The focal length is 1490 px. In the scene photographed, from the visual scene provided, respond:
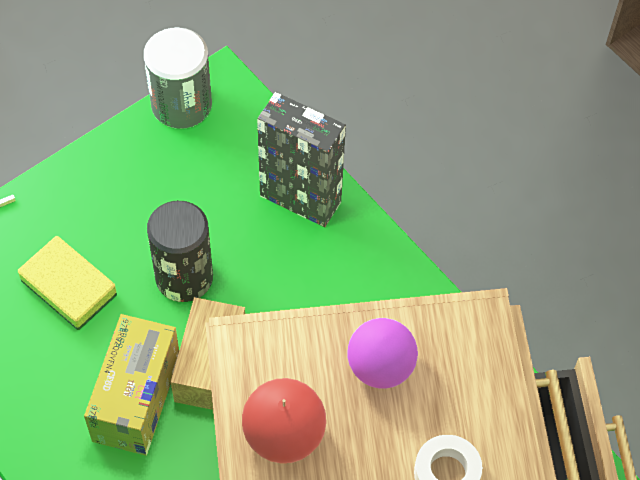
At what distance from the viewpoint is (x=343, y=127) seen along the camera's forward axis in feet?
5.256

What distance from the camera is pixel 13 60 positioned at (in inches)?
108.68

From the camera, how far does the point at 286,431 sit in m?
1.238

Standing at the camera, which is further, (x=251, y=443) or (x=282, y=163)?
(x=282, y=163)

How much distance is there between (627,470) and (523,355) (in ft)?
0.780

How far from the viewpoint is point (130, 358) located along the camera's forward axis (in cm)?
156.5

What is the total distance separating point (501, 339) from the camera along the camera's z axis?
1351 mm

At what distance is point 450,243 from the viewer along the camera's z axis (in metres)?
2.587

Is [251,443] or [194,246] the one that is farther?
[194,246]

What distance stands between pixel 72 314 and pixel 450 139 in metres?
1.197

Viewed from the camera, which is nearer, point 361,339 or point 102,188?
point 361,339

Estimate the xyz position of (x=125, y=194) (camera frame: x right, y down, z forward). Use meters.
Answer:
(-0.229, -0.054, 1.748)

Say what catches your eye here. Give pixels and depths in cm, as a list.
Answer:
- box (300, 159): 163.0 cm
- ball (382, 353): 127.7 cm

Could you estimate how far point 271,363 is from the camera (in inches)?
52.57

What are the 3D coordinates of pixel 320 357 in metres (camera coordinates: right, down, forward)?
(0.000, 0.106, 1.339)

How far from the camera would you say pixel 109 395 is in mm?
1544

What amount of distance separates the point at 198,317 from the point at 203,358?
49mm

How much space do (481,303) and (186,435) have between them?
404 millimetres
